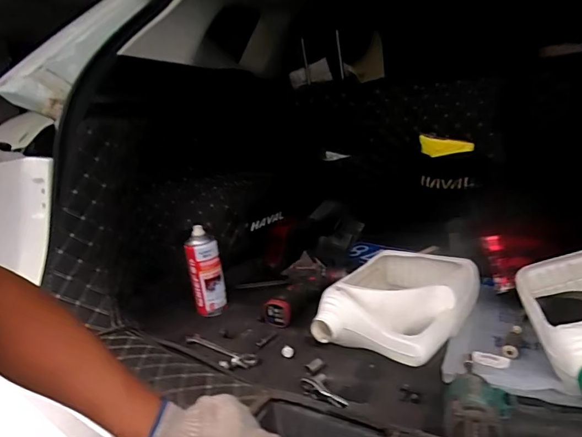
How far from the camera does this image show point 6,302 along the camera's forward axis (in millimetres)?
363

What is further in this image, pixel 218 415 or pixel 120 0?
pixel 120 0

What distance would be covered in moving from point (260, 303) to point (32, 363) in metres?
0.503

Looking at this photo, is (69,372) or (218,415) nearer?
(69,372)

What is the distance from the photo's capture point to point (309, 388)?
563 mm

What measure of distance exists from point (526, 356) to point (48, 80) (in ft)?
3.163

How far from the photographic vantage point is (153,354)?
2.084 feet

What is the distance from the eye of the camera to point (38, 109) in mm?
797

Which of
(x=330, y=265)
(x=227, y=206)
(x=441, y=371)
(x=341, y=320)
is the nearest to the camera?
(x=441, y=371)

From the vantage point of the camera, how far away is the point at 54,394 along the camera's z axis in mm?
391

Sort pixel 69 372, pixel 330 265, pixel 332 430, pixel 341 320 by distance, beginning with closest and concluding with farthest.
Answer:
pixel 69 372, pixel 332 430, pixel 341 320, pixel 330 265

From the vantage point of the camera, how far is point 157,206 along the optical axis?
1.005 metres

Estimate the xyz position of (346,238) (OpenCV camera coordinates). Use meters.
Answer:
(0.138, 0.049, 1.031)

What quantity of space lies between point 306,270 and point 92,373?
56.1 cm

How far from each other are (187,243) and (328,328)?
0.341 meters

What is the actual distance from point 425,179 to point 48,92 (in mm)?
864

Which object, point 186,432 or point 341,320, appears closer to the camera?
point 186,432

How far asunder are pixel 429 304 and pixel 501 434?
9.57 inches

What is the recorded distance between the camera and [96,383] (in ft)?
1.273

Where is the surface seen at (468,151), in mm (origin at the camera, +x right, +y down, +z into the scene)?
(412, -156, 960)

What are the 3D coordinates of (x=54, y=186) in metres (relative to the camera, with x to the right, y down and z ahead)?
(-0.436, -0.058, 0.760)

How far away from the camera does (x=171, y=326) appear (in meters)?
0.814

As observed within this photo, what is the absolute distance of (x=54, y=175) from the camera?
0.766 m
